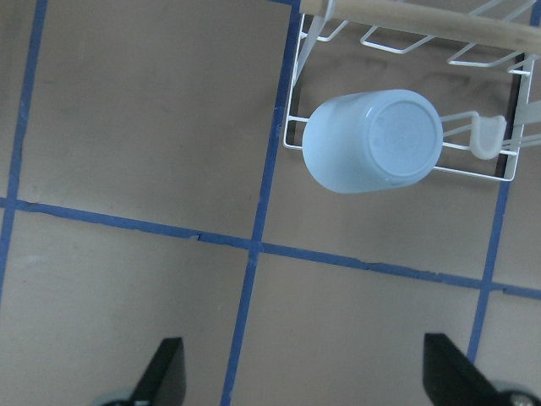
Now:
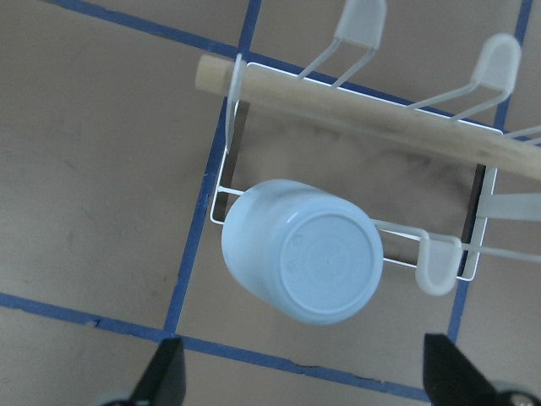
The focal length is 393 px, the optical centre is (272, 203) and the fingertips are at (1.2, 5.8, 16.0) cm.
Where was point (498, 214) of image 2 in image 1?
[533, 119]
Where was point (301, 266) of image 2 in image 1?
[384, 142]
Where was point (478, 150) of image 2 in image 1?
[515, 39]
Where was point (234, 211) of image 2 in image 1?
[314, 120]
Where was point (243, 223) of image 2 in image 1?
[327, 126]
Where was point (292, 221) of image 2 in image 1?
[376, 107]
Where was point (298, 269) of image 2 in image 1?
[382, 144]
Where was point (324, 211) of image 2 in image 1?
[398, 98]
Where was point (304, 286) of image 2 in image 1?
[387, 156]
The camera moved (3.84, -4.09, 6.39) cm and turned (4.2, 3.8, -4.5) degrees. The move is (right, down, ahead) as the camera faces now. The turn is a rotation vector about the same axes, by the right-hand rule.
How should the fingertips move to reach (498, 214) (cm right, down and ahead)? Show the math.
Match in image 1: (533, 119)
Lens distortion: small
With the camera's turn undone = (533, 119) rotated by (-4.2, -3.8, 4.5) degrees = (499, 170)
Disparity in y = 170 - 214 = -44 px
Pixels from centre = 170 - 203 = -33 px
Depth = (focal length * move down - pixels from centre * move ahead) / disparity = (393 * (-4.09) - (-33) * 6.39) / (-44) = (-1607.37 - (-210.87)) / (-44) = -1396.5 / (-44) = 31.7 cm
Right of the camera = (x - centre x) * depth / focal length = (498 - 272) * 31.7 / 393 = 18.2 cm
Down from the camera = (y - centre y) * depth / focal length = (214 - 203) * 31.7 / 393 = 0.9 cm
From the fingertips = (right, down, depth) - fingertips = (18.2, 0.9, 31.7) - (1.2, 5.8, 16.0) = (17.0, -4.9, 15.7) cm
Would the fingertips close on that exact spot? no
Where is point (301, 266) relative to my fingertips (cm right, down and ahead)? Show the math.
Match in image 1: (384, 142)
Lens distortion: small
With the camera's turn undone = (384, 142) rotated by (-4.2, -3.8, 4.5) degrees = (359, 180)
Disparity in y = 180 - 266 = -86 px
Pixels from centre = 180 - 203 = -23 px
Depth = (focal length * move down - pixels from centre * move ahead) / disparity = (393 * (-4.09) - (-23) * 6.39) / (-86) = (-1607.37 - (-146.97)) / (-86) = -1460.4 / (-86) = 17.0 cm
Right of the camera = (x - centre x) * depth / focal length = (301 - 272) * 17.0 / 393 = 1.3 cm
Down from the camera = (y - centre y) * depth / focal length = (266 - 203) * 17.0 / 393 = 2.7 cm
From the fingertips = (right, down, depth) - fingertips = (1.3, 2.7, 17.0) - (1.2, 5.8, 16.0) = (0.1, -3.1, 1.0) cm
Would the fingertips close on that exact spot? no
